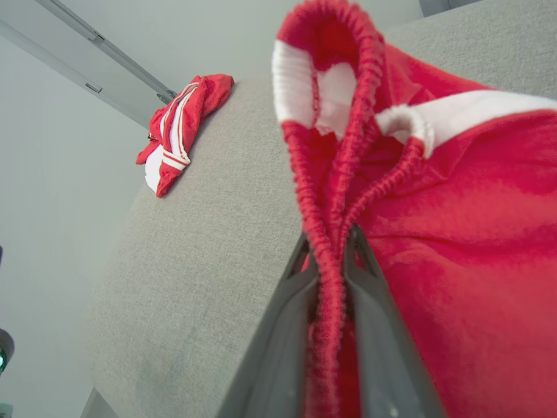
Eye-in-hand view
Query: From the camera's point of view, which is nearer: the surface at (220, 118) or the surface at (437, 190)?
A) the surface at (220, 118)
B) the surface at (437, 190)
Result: B) the surface at (437, 190)
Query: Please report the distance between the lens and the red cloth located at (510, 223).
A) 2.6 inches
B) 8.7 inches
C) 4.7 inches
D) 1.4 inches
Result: C) 4.7 inches
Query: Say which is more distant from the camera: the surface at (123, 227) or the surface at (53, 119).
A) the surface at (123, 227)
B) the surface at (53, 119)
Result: B) the surface at (53, 119)
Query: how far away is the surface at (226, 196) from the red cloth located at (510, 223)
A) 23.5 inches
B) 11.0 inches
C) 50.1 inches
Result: B) 11.0 inches
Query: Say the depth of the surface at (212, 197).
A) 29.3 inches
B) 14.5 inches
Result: B) 14.5 inches
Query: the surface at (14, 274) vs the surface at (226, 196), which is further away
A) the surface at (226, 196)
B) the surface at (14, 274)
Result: B) the surface at (14, 274)
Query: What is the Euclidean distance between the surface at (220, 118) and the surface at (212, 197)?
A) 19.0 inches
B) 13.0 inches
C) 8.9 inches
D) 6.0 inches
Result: D) 6.0 inches
